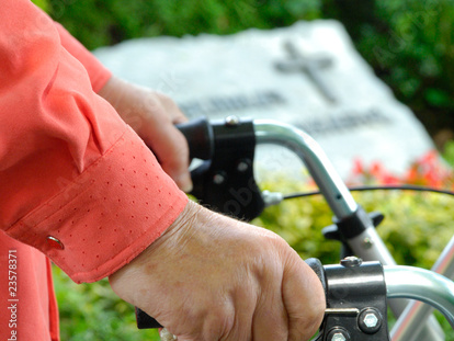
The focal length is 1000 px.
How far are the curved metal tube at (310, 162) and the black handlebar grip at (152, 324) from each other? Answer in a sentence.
In the real scene, the curved metal tube at (310, 162) and the black handlebar grip at (152, 324) are separated by 23.3 centimeters, point to point.
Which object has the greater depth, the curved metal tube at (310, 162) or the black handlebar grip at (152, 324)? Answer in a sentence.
Between the curved metal tube at (310, 162) and the black handlebar grip at (152, 324), the object deeper in the scene is the curved metal tube.
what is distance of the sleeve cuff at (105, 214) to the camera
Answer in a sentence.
The distance between the lens and the sleeve cuff at (105, 214) is 54.4 centimeters.
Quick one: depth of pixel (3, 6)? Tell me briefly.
The z-distance from the camera to pixel (3, 6) is 54.5 centimeters.
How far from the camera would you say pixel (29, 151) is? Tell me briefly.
Pixel (29, 151) sits 53.5 centimeters from the camera.
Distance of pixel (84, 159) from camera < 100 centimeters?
yes
